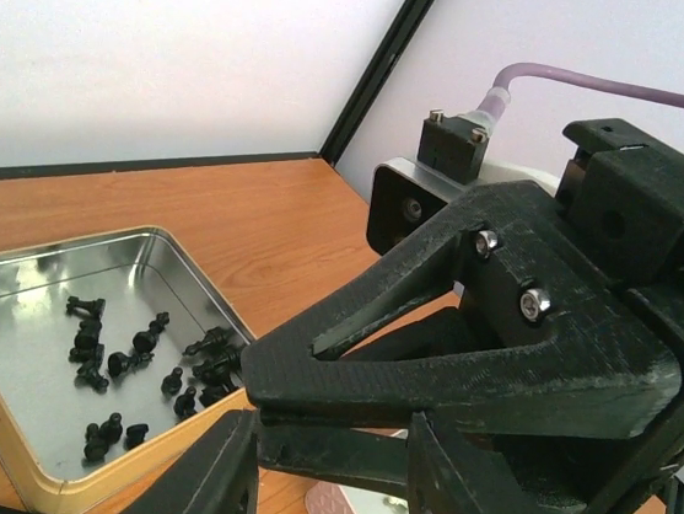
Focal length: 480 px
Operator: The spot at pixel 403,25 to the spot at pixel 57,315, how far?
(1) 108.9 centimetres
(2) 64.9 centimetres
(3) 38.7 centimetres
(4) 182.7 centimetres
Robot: (2)
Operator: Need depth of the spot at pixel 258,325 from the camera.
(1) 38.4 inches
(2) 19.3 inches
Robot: (2)
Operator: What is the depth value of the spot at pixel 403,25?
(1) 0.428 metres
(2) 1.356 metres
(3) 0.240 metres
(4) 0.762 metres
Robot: (4)
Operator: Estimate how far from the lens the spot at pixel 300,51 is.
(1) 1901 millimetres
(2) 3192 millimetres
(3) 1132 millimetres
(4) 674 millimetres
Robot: (4)
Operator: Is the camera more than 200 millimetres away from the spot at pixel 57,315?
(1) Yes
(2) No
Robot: (1)
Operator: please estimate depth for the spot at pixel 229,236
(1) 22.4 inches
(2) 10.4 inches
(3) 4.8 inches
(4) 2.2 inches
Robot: (1)
